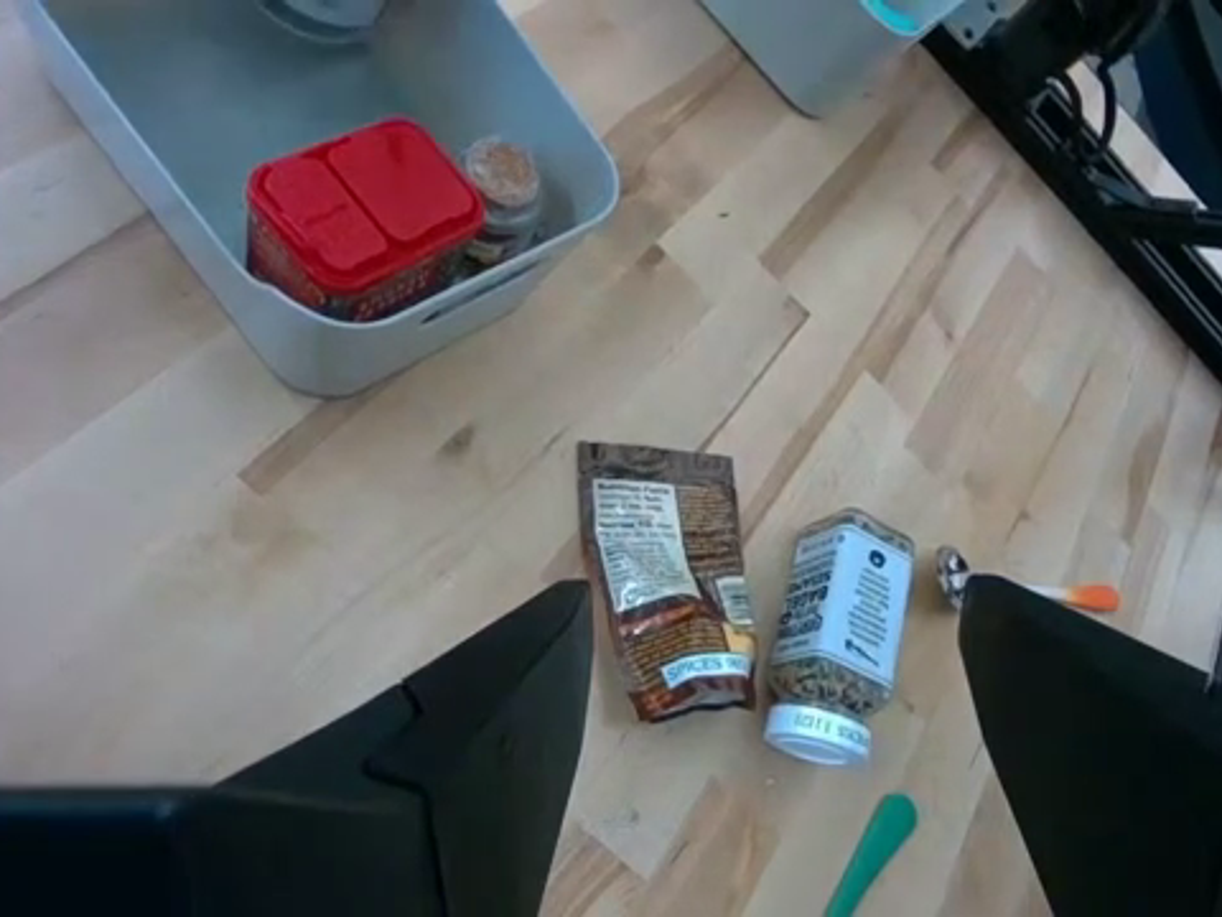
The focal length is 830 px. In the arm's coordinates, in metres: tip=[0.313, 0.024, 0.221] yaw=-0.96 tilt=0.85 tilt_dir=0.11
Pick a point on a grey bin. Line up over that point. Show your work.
Grey bin: at (199, 90)
Going straight down, the gripper lands at: (430, 718)
Gap right in the picture ≈ -0.122 m
Gap up in the picture ≈ 0.241 m
Picture right, in the arm's axes = (cos(yaw), sin(yaw)) = (cos(-0.96), sin(-0.96)) = (0.574, -0.819)
Picture up, in the arm's axes = (-sin(yaw), cos(yaw)) = (0.819, 0.574)
Move = gap right * picture right + gap up * picture up = -0.122 * (0.574, -0.819) + 0.241 * (0.819, 0.574) = (0.127, 0.238) m
Target = tip + move = (0.313, 0.024) + (0.127, 0.238) = (0.440, 0.262) m
Distance to move = sqrt(0.127^2 + 0.238^2) = 0.270 m
Lined up to begin with (within 0.02 m)? 0.270 >= 0.02, so no
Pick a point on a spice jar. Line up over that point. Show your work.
Spice jar: at (833, 663)
Going straight down, the gripper lands at: (430, 718)
Gap right in the picture ≈ 0.153 m
Gap up in the picture ≈ 0.026 m
Picture right, in the arm's axes = (cos(yaw), sin(yaw)) = (cos(-0.96), sin(-0.96)) = (0.574, -0.819)
Picture up, in the arm's axes = (-sin(yaw), cos(yaw)) = (0.819, 0.574)
Move = gap right * picture right + gap up * picture up = 0.153 * (0.574, -0.819) + 0.026 * (0.819, 0.574) = (0.109, -0.110) m
Target = tip + move = (0.313, 0.024) + (0.109, -0.110) = (0.422, -0.086) m
Distance to move = sqrt(0.109^2 + (-0.110)^2) = 0.155 m
Lined up to begin with (within 0.02 m)? 0.155 >= 0.02, so no
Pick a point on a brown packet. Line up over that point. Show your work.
Brown packet: at (658, 492)
Going straight down, the gripper lands at: (430, 718)
Gap right in the picture ≈ 0.088 m
Gap up in the picture ≈ 0.102 m
Picture right, in the arm's axes = (cos(yaw), sin(yaw)) = (cos(-0.96), sin(-0.96)) = (0.574, -0.819)
Picture up, in the arm's axes = (-sin(yaw), cos(yaw)) = (0.819, 0.574)
Move = gap right * picture right + gap up * picture up = 0.088 * (0.574, -0.819) + 0.102 * (0.819, 0.574) = (0.134, -0.014) m
Target = tip + move = (0.313, 0.024) + (0.134, -0.014) = (0.447, 0.010) m
Distance to move = sqrt(0.134^2 + (-0.014)^2) = 0.135 m
Lined up to begin with (within 0.02 m)? 0.135 >= 0.02, so no
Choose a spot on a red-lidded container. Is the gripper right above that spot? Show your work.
Red-lidded container: at (362, 205)
Going straight down, the gripper lands at: (430, 718)
Gap right in the picture ≈ -0.056 m
Gap up in the picture ≈ 0.150 m
Picture right, in the arm's axes = (cos(yaw), sin(yaw)) = (cos(-0.96), sin(-0.96)) = (0.574, -0.819)
Picture up, in the arm's axes = (-sin(yaw), cos(yaw)) = (0.819, 0.574)
Move = gap right * picture right + gap up * picture up = -0.056 * (0.574, -0.819) + 0.150 * (0.819, 0.574) = (0.091, 0.132) m
Target = tip + move = (0.313, 0.024) + (0.091, 0.132) = (0.404, 0.156) m
Distance to move = sqrt(0.091^2 + 0.132^2) = 0.160 m
Lined up (within 0.02 m)? 0.160 >= 0.02, so no
